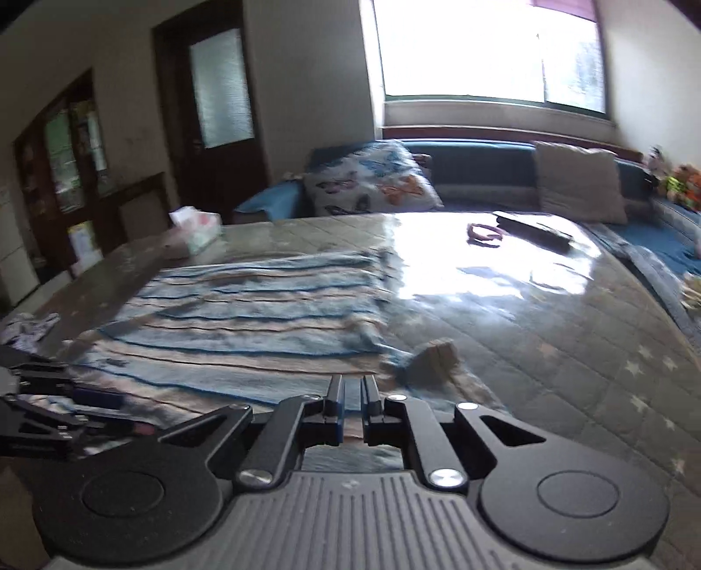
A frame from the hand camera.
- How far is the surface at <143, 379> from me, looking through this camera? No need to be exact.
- 30 cm
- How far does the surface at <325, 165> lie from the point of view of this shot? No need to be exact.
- 171 cm
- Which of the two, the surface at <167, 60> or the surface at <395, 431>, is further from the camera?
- the surface at <167, 60>
